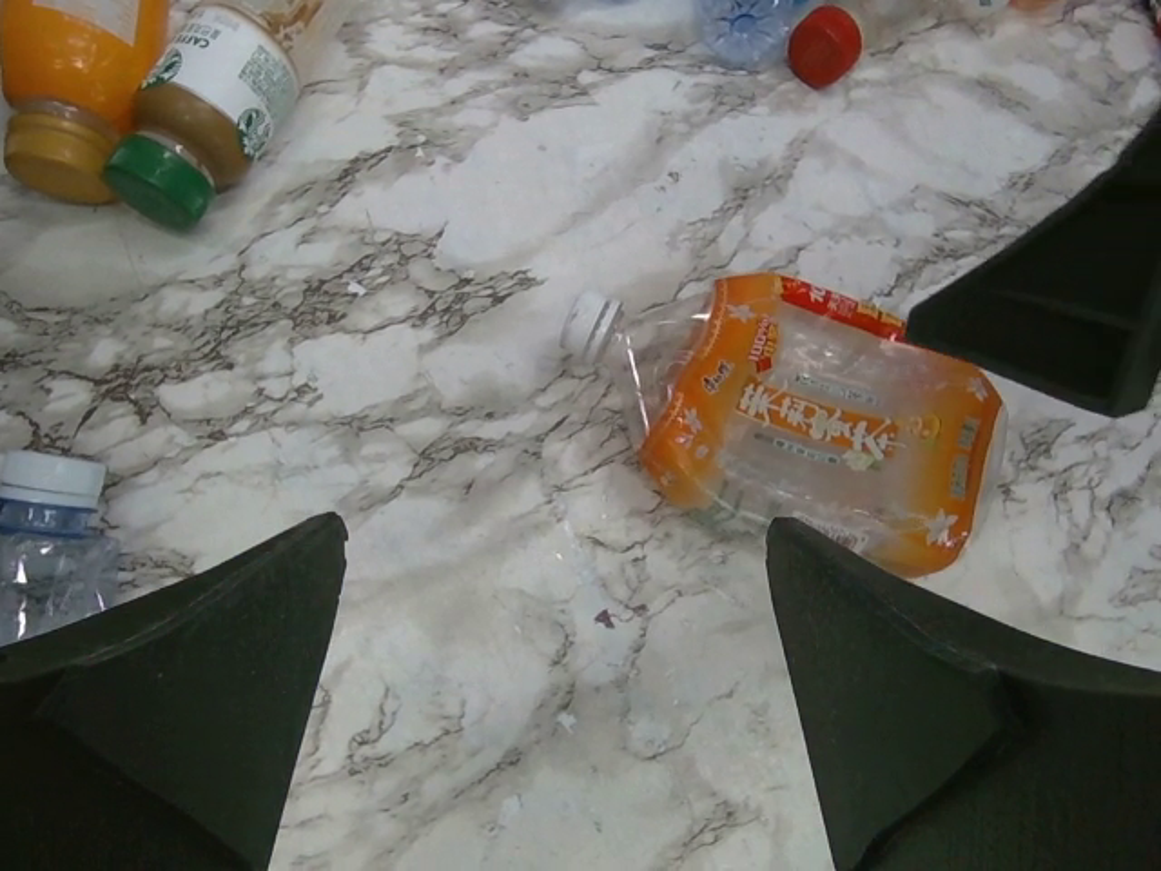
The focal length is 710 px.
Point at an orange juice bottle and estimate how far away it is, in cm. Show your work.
Location: (784, 400)
Endpoints: (745, 519), (814, 288)
Size in pixels = sqrt((814 - 745)^2 + (519 - 288)^2) = 241 px
Real size ≈ 11.2 cm
Depth = focal length * real size / size in pixels = 710 * 11.2 / 241 = 33.0 cm
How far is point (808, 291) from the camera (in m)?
0.33
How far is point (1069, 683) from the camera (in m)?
0.06
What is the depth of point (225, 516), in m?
0.30
